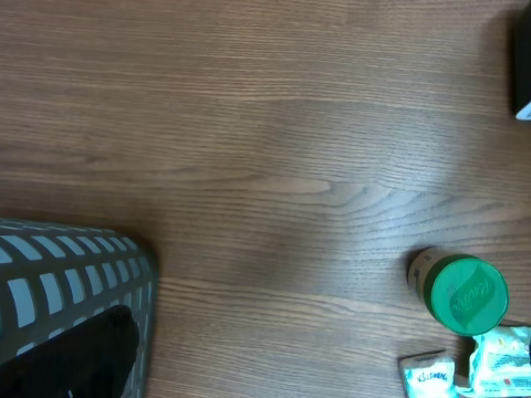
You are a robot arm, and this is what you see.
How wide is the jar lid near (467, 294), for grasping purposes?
Approx. 6.4 centimetres
